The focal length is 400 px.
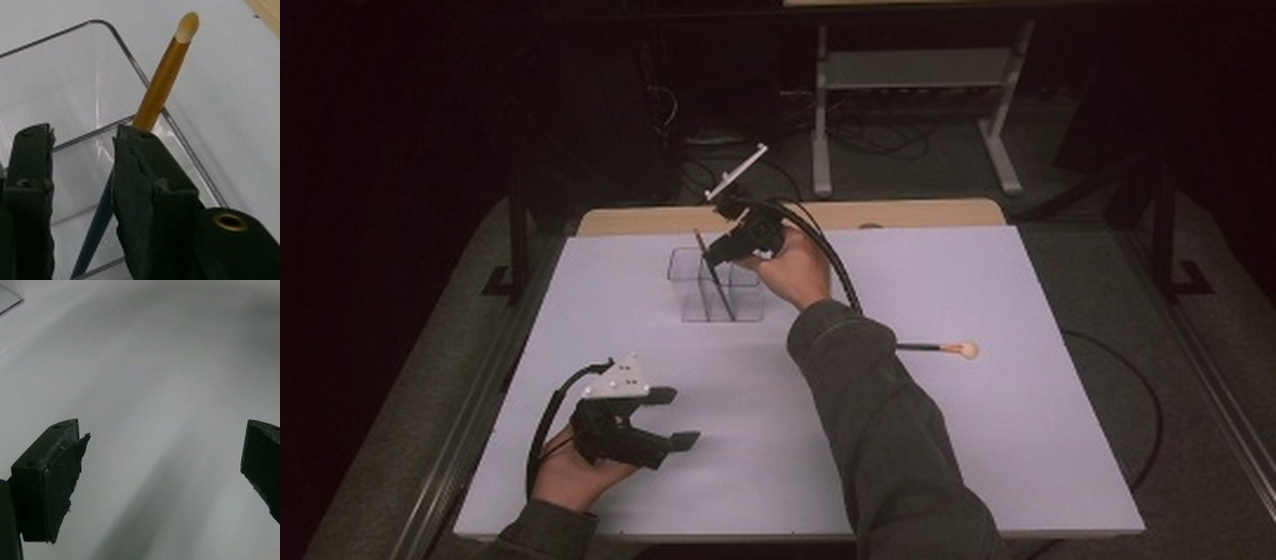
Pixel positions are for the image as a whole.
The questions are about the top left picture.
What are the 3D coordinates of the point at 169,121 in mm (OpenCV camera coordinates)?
(9, -7, 140)

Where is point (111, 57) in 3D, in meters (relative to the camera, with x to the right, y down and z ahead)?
(-0.012, -0.034, 0.162)

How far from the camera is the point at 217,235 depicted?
7.2 cm

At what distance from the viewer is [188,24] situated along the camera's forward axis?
0.12 m

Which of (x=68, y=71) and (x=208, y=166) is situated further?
(x=208, y=166)

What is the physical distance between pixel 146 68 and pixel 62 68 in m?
0.12

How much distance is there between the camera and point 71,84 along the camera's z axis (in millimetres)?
178

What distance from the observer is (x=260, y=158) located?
0.26 m

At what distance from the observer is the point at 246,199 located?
245 millimetres

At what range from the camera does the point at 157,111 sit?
14.1 cm

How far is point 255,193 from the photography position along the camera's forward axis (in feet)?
0.81

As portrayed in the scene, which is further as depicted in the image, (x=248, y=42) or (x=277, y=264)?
(x=248, y=42)

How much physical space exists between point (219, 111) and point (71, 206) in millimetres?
112

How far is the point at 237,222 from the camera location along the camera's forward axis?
77 mm

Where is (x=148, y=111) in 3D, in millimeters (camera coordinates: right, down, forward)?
(2, -10, 141)

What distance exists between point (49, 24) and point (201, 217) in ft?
0.78

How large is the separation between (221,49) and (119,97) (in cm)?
13.9

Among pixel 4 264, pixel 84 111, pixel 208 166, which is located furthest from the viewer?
pixel 208 166

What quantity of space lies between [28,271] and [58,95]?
114 mm

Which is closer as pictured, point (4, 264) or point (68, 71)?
point (4, 264)

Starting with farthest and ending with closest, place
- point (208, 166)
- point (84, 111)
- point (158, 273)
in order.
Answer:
point (208, 166)
point (84, 111)
point (158, 273)

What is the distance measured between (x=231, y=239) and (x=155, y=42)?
0.23m

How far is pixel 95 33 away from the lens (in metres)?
0.16
